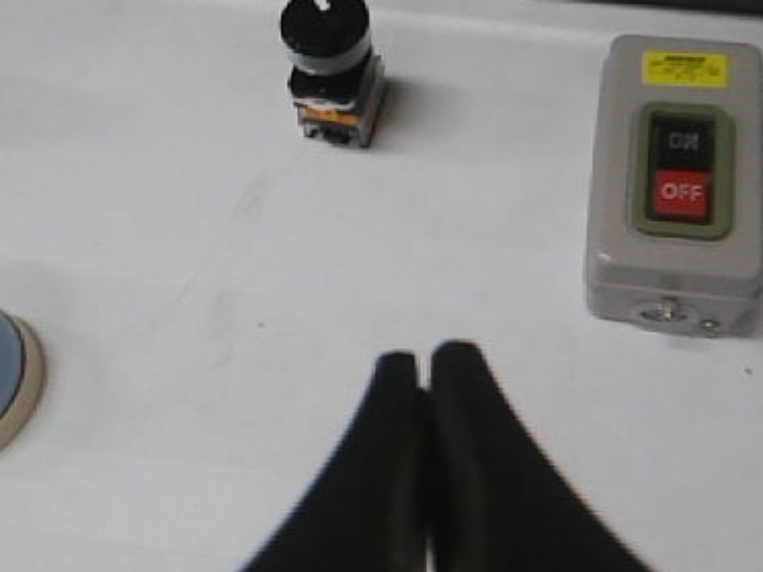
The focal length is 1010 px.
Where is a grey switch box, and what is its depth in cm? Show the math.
Pixel: (675, 220)
Endpoints: (594, 181), (762, 191)
Apparent span = sqrt((762 - 594)^2 + (191 - 181)^2) = 168 px
True span: about 5.7 cm
Distance from the camera = focal length * true span / apparent span = 1010 * 5.7 / 168 = 34.3 cm
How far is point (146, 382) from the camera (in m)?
0.382
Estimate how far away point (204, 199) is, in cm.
42.2
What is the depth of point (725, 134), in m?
0.362
